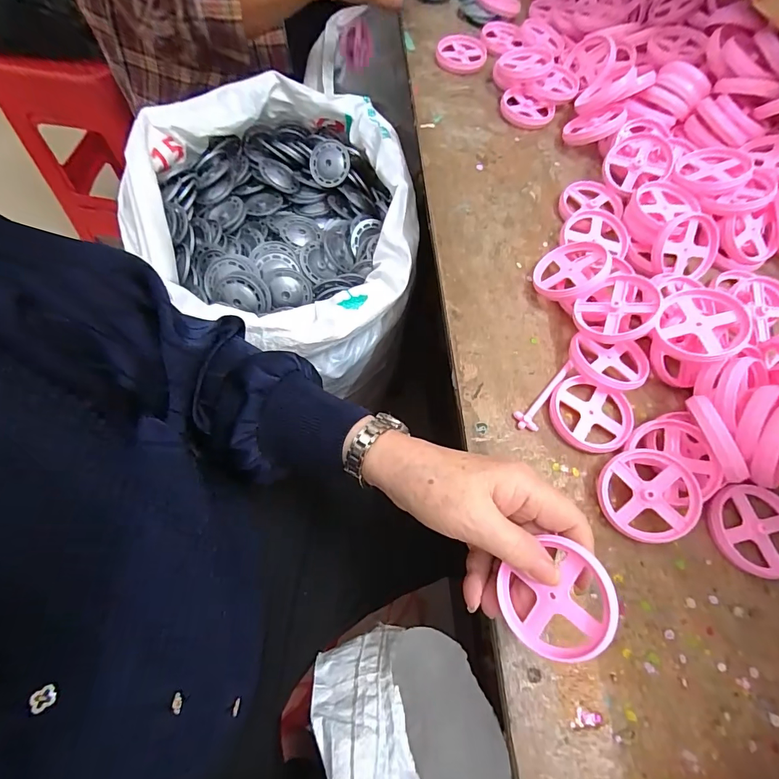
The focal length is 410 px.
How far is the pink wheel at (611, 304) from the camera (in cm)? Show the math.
Endpoints: (573, 306), (660, 305)
Real span ≈ 7.3 cm
Span in pixels = sqrt((660 - 573)^2 + (306 - 305)^2) = 87 px
Distance from the camera = focal length * real span / span in pixels = 410 * 7.3 / 87 = 34.4 cm
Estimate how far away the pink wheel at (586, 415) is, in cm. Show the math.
Endpoints: (548, 414), (633, 414)
Real span ≈ 6.8 cm
Span in pixels = 633 - 548 = 85 px
Distance from the camera = focal length * real span / span in pixels = 410 * 6.8 / 85 = 32.8 cm
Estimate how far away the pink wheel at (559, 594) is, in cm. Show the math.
Endpoints: (557, 535), (557, 662)
Real span ≈ 7.3 cm
Span in pixels = 662 - 535 = 127 px
Distance from the camera = focal length * real span / span in pixels = 410 * 7.3 / 127 = 23.6 cm
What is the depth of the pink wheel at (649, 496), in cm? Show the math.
Endpoints: (596, 496), (702, 496)
Real span ≈ 7.6 cm
Span in pixels = 702 - 596 = 106 px
Distance from the camera = focal length * real span / span in pixels = 410 * 7.6 / 106 = 29.4 cm
